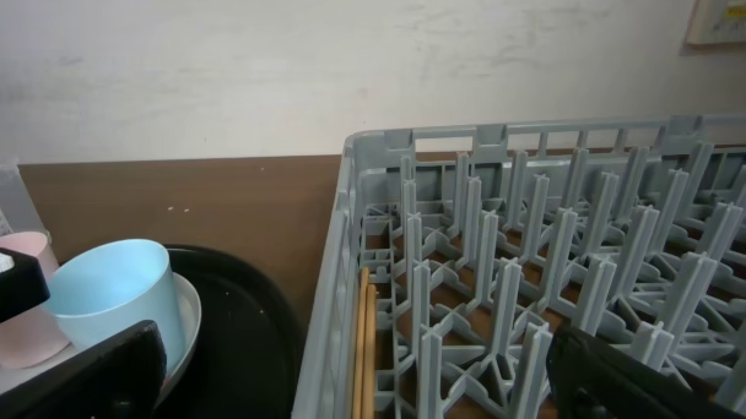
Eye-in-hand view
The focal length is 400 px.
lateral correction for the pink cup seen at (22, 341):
Left.
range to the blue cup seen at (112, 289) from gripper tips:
259 millimetres.
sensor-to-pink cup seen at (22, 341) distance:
281 millimetres.
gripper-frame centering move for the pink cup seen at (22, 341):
Left: 234 millimetres, down: 139 millimetres.
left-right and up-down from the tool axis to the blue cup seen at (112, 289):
Left: 173 millimetres, down: 108 millimetres.
